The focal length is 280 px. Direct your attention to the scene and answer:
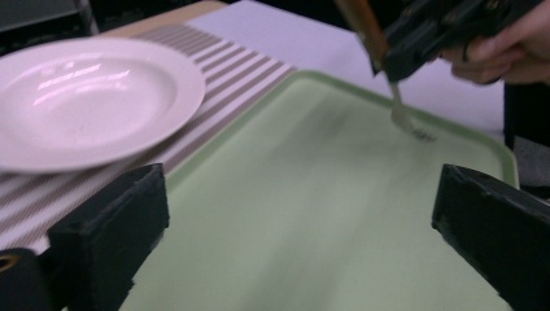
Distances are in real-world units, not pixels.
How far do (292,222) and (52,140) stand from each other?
223mm

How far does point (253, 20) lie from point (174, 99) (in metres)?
0.31

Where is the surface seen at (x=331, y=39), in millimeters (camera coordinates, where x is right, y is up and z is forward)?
(99, 204, 493)

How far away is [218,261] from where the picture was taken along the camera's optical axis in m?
0.20

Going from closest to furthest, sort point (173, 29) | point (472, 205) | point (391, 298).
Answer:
point (472, 205) < point (391, 298) < point (173, 29)

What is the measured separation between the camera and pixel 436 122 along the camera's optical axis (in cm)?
33.4

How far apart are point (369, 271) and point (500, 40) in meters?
0.18

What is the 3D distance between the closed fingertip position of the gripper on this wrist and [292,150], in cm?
16.8

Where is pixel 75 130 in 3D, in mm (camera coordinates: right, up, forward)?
(-187, 24, 262)

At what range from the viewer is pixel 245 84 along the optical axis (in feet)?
1.19

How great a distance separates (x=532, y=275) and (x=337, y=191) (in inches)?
7.55

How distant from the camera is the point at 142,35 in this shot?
17.35 inches

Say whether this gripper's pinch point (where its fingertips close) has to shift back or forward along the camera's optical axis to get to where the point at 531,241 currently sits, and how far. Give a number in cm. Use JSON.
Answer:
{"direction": "back", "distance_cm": 5.3}

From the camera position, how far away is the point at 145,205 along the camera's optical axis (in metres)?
0.07

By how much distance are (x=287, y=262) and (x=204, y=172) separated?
0.344 ft

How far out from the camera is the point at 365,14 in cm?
17.3

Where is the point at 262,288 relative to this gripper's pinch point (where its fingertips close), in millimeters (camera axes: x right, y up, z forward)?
(-18, -81, 73)

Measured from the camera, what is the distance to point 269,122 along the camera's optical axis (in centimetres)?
30.7

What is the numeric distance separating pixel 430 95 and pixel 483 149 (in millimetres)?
109

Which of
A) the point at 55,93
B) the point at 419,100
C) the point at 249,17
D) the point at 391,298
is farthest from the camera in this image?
the point at 249,17

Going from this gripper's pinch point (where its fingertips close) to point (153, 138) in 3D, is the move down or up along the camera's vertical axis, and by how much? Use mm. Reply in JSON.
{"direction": "up", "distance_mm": 22}

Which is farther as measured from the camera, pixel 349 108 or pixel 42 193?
pixel 349 108

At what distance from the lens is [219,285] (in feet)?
0.61

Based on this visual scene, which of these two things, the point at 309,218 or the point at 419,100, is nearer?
the point at 309,218

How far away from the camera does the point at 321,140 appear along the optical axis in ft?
0.97

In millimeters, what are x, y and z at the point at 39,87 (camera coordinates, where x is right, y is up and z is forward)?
(-239, 69, 283)
